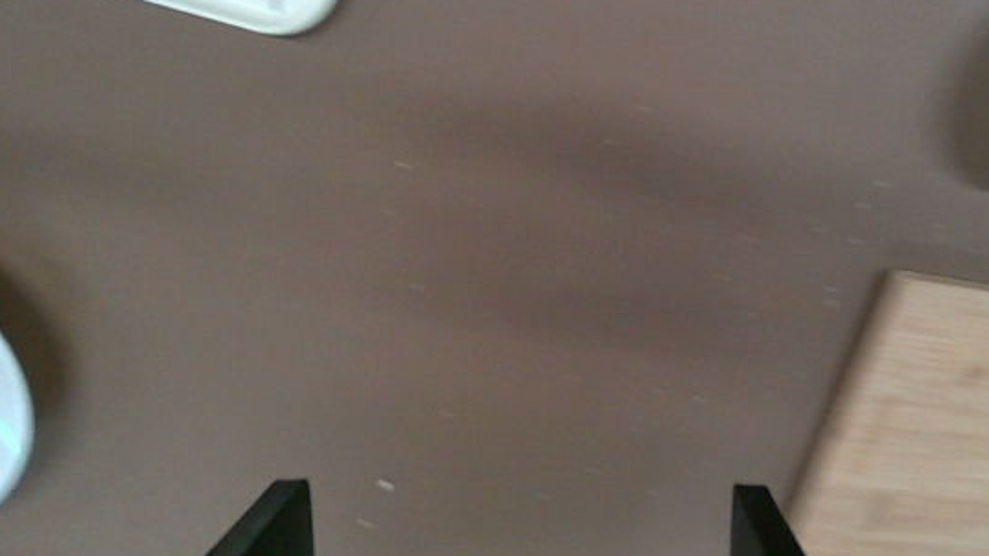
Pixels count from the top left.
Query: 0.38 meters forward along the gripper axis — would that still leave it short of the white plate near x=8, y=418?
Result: no
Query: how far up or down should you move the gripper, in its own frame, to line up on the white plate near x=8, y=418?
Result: down: 0.067 meters
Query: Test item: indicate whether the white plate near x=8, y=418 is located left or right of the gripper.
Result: left
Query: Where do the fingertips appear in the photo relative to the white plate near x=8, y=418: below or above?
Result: below
